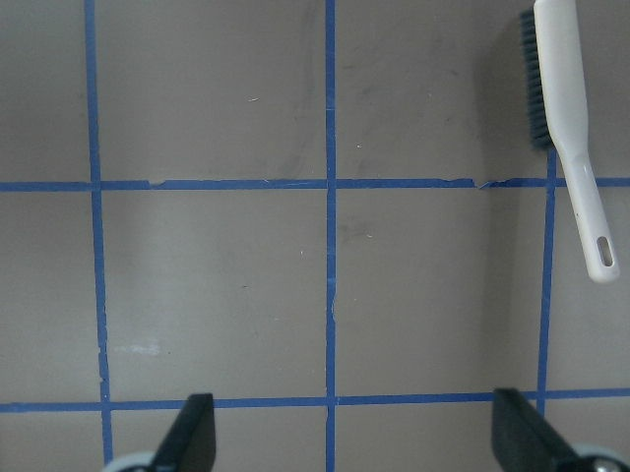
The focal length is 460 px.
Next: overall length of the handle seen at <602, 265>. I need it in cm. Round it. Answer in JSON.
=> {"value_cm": 12}
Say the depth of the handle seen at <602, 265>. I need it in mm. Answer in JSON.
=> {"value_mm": 411}
